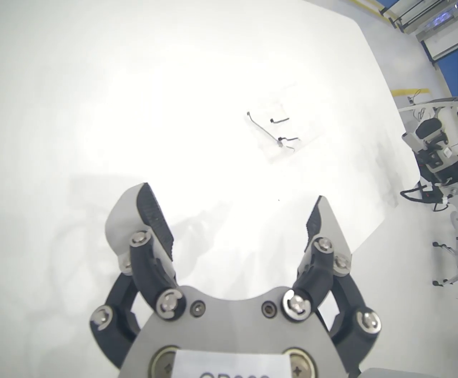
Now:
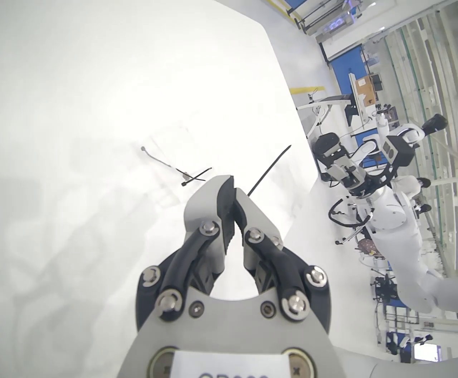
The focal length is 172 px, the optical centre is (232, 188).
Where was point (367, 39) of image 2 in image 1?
out of view
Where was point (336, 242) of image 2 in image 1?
[434, 282]
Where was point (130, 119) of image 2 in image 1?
[241, 92]
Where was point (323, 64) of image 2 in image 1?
[428, 64]
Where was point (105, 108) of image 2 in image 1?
[226, 83]
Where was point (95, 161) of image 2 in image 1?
[218, 118]
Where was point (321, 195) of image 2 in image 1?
[420, 220]
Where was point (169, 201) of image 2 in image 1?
[264, 159]
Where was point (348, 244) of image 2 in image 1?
[450, 288]
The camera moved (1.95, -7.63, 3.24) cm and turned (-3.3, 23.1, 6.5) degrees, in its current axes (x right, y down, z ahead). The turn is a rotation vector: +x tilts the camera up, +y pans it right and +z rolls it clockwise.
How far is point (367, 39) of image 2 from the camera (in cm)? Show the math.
Same point in image 1: out of view, so can't triangulate
Depth ≈ 415.0 cm
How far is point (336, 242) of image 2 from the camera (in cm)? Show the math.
Same point in image 1: (434, 282)
Lens distortion: too large to triangulate
Depth ≈ 267.5 cm
